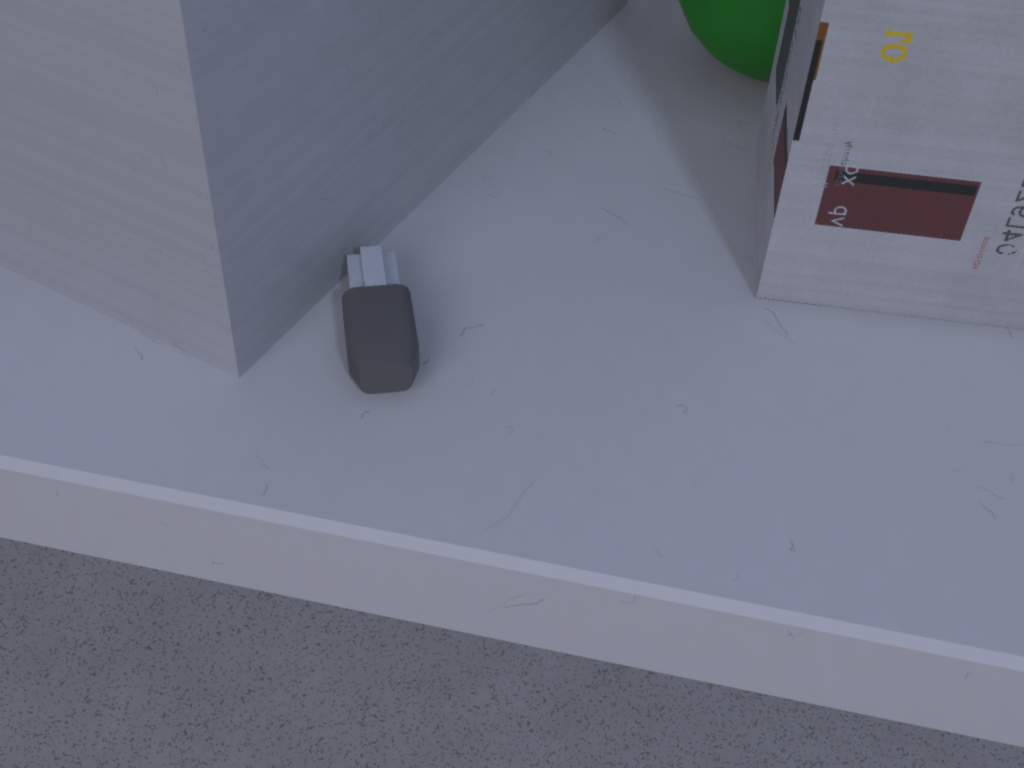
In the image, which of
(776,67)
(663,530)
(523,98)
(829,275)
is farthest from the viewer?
(523,98)

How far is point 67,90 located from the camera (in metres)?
0.262

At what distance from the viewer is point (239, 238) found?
275mm

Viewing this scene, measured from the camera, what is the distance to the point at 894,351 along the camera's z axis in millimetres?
312

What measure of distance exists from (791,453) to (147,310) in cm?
14.9

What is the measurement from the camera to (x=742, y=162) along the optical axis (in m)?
0.363

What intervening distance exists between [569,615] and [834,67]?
0.128 meters

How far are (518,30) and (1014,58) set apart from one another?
138 millimetres

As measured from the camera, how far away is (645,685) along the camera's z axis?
3.494 feet

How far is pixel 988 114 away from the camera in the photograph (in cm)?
27.8

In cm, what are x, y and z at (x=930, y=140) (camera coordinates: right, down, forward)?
(9.1, -5.3, 28.4)

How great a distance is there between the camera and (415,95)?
0.319 meters

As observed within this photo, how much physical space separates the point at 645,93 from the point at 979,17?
0.135 metres

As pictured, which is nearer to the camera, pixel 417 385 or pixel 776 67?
pixel 417 385

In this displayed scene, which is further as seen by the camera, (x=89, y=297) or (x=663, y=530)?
(x=89, y=297)

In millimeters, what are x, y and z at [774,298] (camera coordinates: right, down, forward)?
(65, -21, 322)

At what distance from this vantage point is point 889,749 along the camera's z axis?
1033mm
